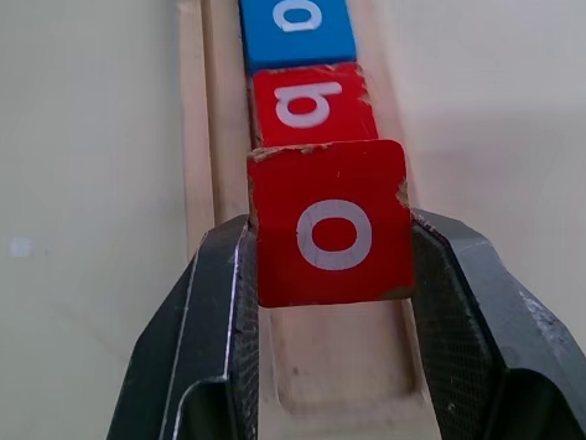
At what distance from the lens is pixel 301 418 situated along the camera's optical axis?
11.0 cm

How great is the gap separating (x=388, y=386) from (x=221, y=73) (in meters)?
0.093

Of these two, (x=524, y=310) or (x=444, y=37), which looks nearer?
(x=524, y=310)

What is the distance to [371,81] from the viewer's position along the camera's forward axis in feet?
0.457

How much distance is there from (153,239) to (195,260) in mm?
49

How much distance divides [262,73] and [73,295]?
0.076 meters

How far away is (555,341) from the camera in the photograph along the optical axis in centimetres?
6.2

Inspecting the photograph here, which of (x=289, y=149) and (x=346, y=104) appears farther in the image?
(x=346, y=104)

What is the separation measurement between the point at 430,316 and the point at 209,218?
0.202 ft

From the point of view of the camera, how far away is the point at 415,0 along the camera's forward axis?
157mm

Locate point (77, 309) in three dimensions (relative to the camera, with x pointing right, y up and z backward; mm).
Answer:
(-52, -21, -118)

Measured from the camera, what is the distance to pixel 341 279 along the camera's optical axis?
96mm

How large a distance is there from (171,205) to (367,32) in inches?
3.04

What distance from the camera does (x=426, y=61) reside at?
5.87 inches

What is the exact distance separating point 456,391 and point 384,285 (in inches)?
1.10

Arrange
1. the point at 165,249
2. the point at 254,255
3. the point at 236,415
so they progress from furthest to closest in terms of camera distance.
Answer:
the point at 165,249 → the point at 254,255 → the point at 236,415

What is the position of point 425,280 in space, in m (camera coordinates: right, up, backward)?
(0.024, -0.011, -0.088)

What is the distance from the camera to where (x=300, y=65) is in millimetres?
139

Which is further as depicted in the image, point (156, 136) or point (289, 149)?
point (156, 136)

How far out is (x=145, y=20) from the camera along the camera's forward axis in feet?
0.486

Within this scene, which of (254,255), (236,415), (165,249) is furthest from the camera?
(165,249)

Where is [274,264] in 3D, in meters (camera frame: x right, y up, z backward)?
(-0.004, -0.009, -0.097)

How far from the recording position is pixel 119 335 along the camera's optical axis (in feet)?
0.381
